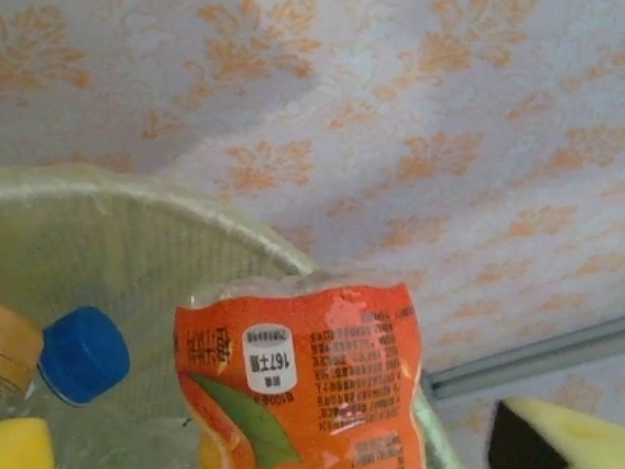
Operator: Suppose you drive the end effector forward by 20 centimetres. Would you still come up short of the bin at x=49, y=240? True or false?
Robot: False.
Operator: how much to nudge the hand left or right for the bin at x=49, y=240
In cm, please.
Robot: Just about 5.9 centimetres left.
